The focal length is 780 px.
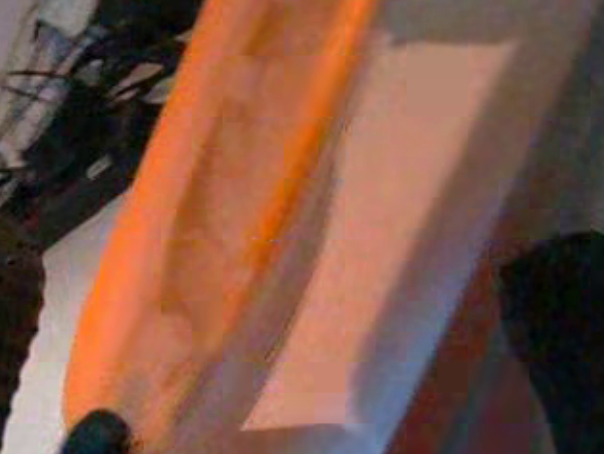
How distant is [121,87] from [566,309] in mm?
554

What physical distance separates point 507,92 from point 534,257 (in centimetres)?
20.8

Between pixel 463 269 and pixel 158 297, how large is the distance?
10.3cm

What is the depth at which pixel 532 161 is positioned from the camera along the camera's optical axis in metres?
0.265

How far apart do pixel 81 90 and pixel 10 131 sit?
0.734 feet

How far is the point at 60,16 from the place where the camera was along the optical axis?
0.644m

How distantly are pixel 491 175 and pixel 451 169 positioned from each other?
2.2cm

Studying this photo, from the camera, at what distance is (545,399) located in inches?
3.72

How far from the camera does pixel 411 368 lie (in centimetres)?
24.4

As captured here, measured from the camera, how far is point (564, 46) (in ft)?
0.957

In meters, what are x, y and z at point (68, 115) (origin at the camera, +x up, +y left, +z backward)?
(0.080, 0.168, -0.537)

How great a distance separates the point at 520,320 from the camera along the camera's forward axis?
102 millimetres

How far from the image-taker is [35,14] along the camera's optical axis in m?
0.755

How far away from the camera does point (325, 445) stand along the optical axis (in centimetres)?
25.1

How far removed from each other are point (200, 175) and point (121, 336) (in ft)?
0.171

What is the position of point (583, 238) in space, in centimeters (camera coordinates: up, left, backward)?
(-0.1, -3.5, -10.2)

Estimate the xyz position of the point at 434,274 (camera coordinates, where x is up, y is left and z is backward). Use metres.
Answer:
(-0.016, -0.043, -0.265)

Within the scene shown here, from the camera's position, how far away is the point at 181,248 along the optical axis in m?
0.202
